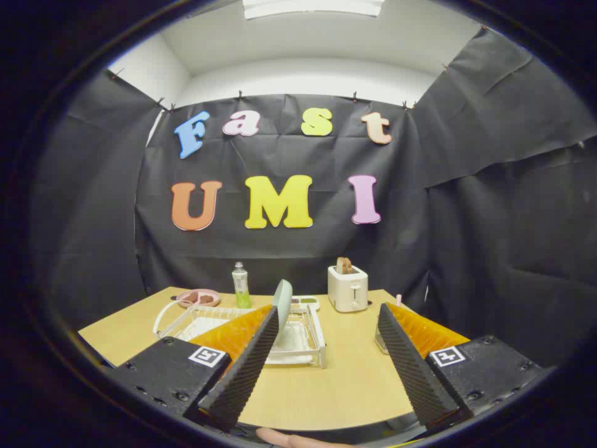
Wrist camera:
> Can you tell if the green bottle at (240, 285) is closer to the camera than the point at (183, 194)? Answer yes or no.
yes
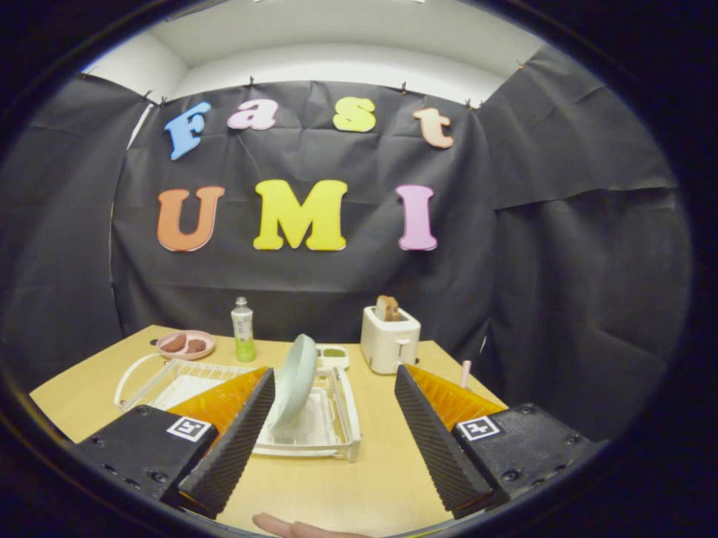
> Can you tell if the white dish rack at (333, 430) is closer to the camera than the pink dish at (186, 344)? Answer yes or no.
yes
